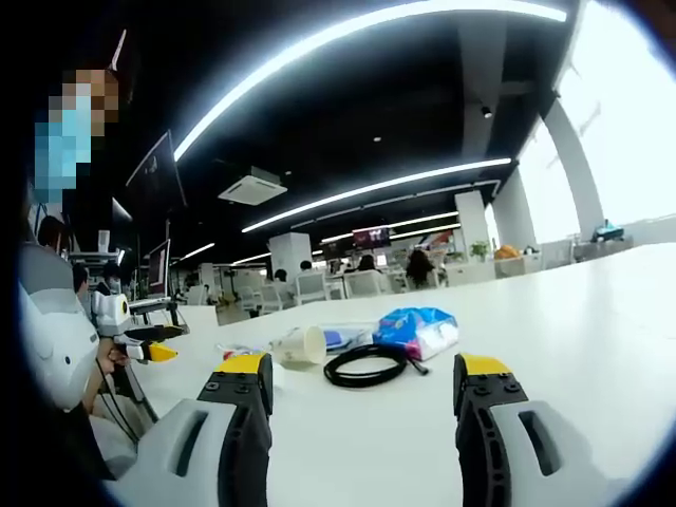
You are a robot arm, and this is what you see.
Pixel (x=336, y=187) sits 4.49 m from the camera.
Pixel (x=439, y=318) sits 0.37 m from the camera.
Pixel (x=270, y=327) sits 0.73 m from the camera.
